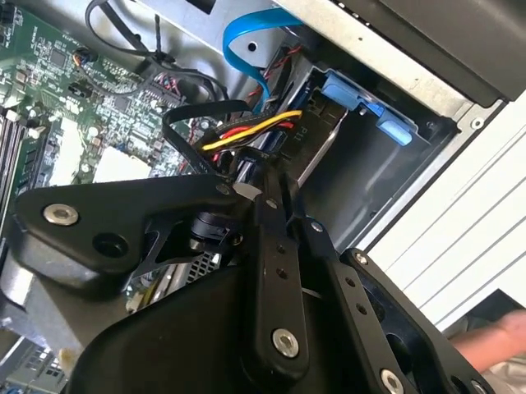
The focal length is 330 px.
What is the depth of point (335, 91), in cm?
14.1
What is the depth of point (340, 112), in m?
0.151
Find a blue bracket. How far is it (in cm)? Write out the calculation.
Location: (337, 89)
Edge pixels: (325, 81), (411, 137)
Apparent size = √((411 - 325)² + (137 - 81)²) = 103 px
Real size ≈ 4.7 cm
Distance from the camera = focal length × real size / apparent size = 330 × 4.7 / 103 = 15.1 cm
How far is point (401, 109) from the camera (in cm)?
14.8
